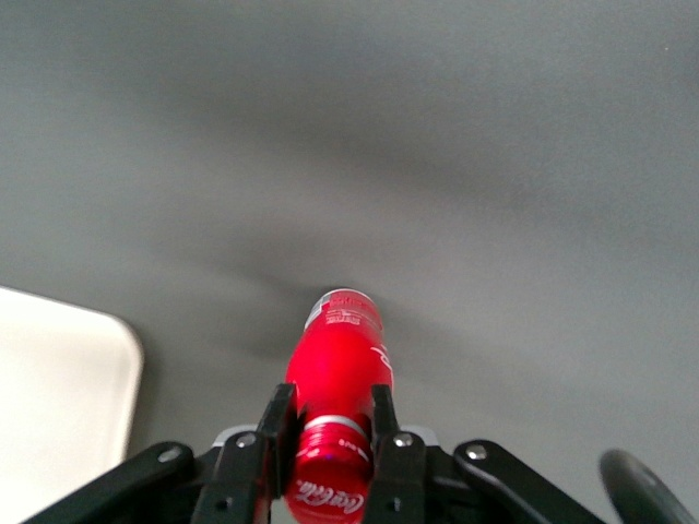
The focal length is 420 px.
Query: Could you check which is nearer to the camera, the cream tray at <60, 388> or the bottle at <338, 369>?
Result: The bottle
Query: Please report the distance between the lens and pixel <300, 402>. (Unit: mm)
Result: 152 millimetres
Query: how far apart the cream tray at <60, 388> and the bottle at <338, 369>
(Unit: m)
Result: 0.272 metres
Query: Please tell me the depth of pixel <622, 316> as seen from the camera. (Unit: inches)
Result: 12.1 inches
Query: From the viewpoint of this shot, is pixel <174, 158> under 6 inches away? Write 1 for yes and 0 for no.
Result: 0
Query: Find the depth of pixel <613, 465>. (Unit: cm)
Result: 32.4 centimetres
